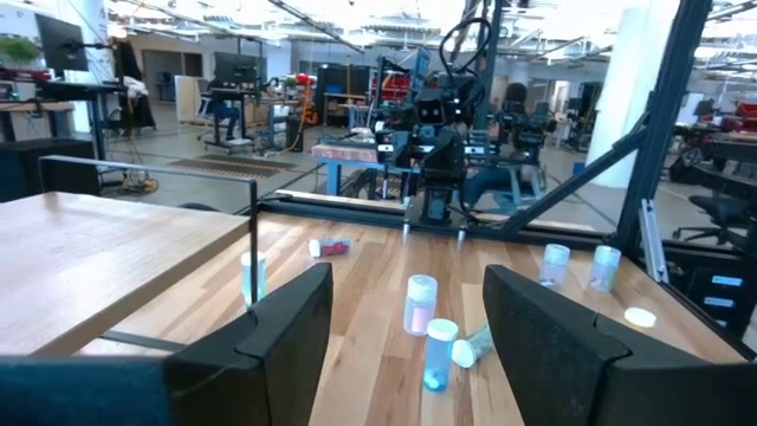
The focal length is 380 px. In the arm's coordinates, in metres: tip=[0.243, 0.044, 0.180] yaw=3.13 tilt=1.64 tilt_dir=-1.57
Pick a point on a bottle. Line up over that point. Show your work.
Bottle: at (421, 283)
Where the gripper would land: below the picture
Error right in the picture ≈ 0.043 m
Error up in the picture ≈ 0.285 m
Picture right, in the arm's axes = (cos(yaw), sin(yaw)) = (cos(3.13), sin(3.13)) = (-1.000, 0.012)
Picture up, in the arm's axes = (-sin(yaw), cos(yaw)) = (-0.012, -1.000)
Move = error right × picture right + error up × picture up = 0.043 × (-1.000, 0.012) + 0.285 × (-0.012, -1.000) = (-0.046, -0.284) m
Goal = tip + move = (0.243, 0.044) + (-0.046, -0.284) = (0.197, -0.240) m
Length of the move = √((-0.046)² + (-0.284)²) = 0.288 m
Lined up to begin with (within 0.02 m)? 0.288 ≥ 0.02, so no
